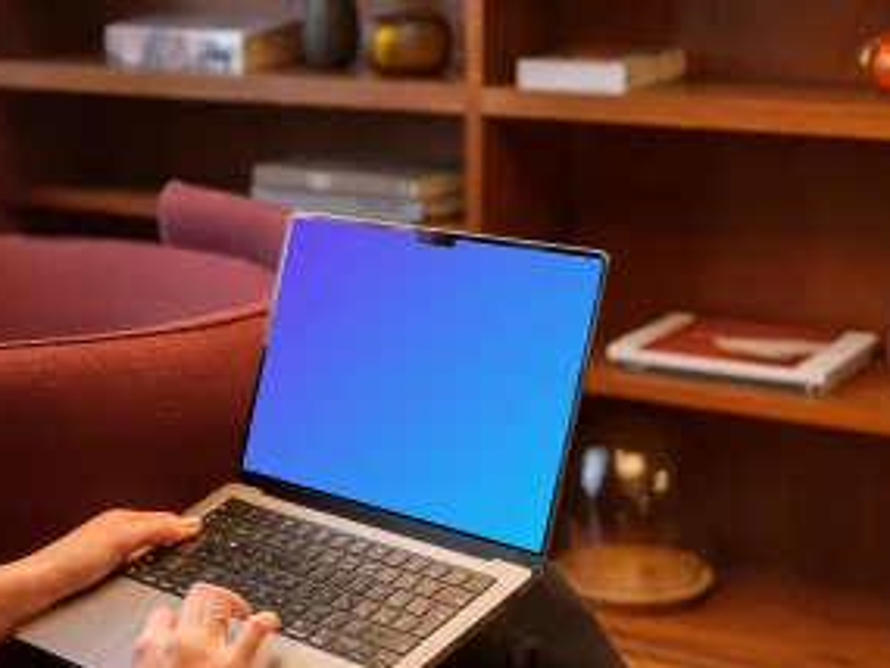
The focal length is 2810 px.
how long is the thing, the book at (744, 351)
Use feet.
Answer:
0.9
Which is nearer to the camera, would you say: the book at (744, 351) or the laptop keyboard?
Answer:
laptop keyboard
Give me the range from the camera to the laptop. Use feet.
Answer:
6.9
